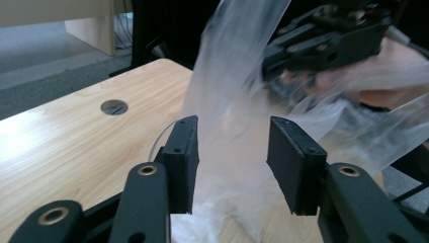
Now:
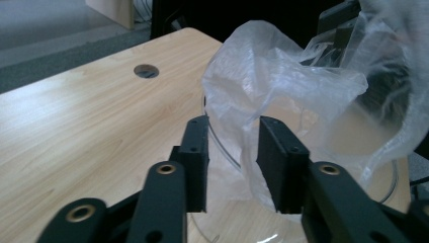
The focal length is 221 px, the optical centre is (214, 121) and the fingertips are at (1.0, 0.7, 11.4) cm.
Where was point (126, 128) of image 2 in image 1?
[86, 173]
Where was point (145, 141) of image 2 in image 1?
[106, 188]
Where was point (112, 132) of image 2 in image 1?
[70, 179]
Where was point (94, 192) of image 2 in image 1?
out of view
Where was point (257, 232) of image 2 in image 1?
out of view
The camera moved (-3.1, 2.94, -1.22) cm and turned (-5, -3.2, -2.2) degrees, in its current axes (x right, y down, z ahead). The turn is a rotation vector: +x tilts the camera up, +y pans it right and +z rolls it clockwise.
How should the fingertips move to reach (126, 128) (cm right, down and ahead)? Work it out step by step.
Match in image 1: (86, 173)
Lens distortion: small
Without the rotation = (86, 173) rotated by (5, 3.2, 2.2) degrees = (102, 147)
Shift in x = 102 - 126 = -24 px
Pixels from centre = 102 - 214 = -112 px
Depth = (focal length * move right - pixels from centre * move ahead) / shift = (221 * (-3.1) - (-112) * (-1.22)) / (-24) = (-685.1 - 136.64) / (-24) = -821.74 / (-24) = 34.2 cm
Right of the camera = (x - centre x) * depth / focal length = (126 - 214) * 34.2 / 221 = -13.6 cm
Down from the camera = (y - centre y) * depth / focal length = (128 - 121) * 34.2 / 221 = 1.1 cm
From the fingertips = (right, down, depth) - fingertips = (-13.6, 1.1, 34.2) - (1.0, 0.7, 11.4) = (-14.6, 0.4, 22.8) cm
Between the fingers? no
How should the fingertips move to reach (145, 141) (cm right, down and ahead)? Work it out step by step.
Match in image 1: (106, 188)
Lens distortion: small
Without the rotation = (106, 188) rotated by (5, 3.2, 2.2) degrees = (121, 162)
Shift in x = 121 - 145 = -24 px
Pixels from centre = 121 - 214 = -93 px
Depth = (focal length * move right - pixels from centre * move ahead) / shift = (221 * (-3.1) - (-93) * (-1.22)) / (-24) = (-685.1 - 113.46) / (-24) = -798.56 / (-24) = 33.3 cm
Right of the camera = (x - centre x) * depth / focal length = (145 - 214) * 33.3 / 221 = -10.4 cm
Down from the camera = (y - centre y) * depth / focal length = (141 - 121) * 33.3 / 221 = 3.0 cm
From the fingertips = (right, down, depth) - fingertips = (-10.4, 3.0, 33.3) - (1.0, 0.7, 11.4) = (-11.4, 2.3, 21.9) cm
Between the fingers? no
